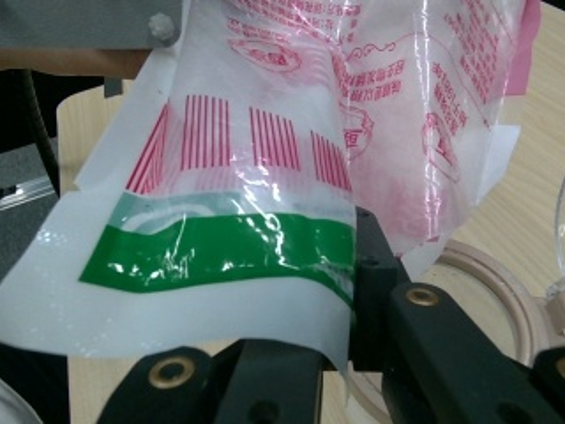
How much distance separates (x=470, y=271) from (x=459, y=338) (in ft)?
0.361

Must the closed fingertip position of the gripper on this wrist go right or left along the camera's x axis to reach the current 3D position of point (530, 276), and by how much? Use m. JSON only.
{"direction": "right", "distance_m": 0.150}

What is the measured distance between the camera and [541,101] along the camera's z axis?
0.350 metres

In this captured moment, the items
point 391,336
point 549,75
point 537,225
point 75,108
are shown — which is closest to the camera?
point 391,336

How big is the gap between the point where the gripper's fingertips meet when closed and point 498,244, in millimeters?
205

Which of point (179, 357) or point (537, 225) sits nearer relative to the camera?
point (179, 357)

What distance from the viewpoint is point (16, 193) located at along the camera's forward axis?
1.292 meters

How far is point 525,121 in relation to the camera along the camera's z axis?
33.5 centimetres

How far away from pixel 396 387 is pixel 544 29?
51.5 centimetres

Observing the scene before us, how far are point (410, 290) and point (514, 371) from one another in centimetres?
2.3

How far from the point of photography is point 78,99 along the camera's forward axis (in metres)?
0.446

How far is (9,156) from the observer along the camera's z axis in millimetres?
1420

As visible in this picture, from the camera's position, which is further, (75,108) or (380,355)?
(75,108)

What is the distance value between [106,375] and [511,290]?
232 mm

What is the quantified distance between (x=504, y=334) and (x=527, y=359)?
13mm

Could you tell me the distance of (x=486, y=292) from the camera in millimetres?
155

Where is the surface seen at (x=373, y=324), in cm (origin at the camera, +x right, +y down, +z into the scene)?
(1.9, 2.3, 7.8)

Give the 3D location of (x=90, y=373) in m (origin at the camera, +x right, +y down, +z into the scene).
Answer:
(-0.119, 0.101, 0.245)

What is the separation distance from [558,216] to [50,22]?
16.2cm

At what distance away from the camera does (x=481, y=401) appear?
48 millimetres

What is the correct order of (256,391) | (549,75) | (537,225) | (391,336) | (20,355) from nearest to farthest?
(256,391), (391,336), (537,225), (20,355), (549,75)

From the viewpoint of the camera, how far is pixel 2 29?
0.256 feet

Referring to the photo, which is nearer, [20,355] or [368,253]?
[368,253]

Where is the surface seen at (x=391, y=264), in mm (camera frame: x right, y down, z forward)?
(23, 11, 79)

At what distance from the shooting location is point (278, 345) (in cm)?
6.2

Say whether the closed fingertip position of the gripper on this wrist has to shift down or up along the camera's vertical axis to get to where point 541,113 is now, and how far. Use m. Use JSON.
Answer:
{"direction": "up", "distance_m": 0.097}

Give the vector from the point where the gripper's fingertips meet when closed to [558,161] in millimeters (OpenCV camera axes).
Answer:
(213, -48, 190)
